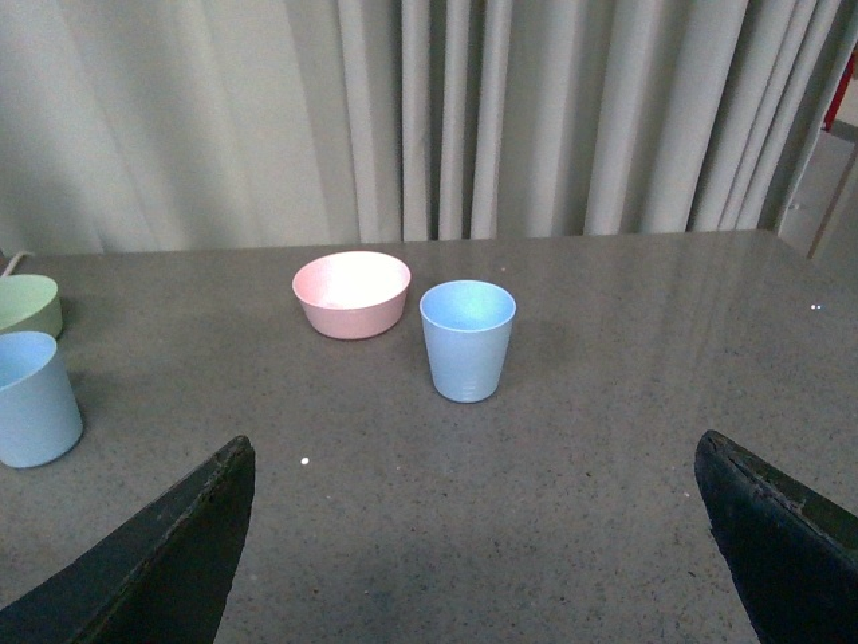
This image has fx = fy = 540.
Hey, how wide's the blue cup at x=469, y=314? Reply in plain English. Edge to edge, the blue cup at x=469, y=314 spans 6.5 cm.
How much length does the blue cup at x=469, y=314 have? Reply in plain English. The estimate for the length of the blue cup at x=469, y=314 is 10.2 cm.
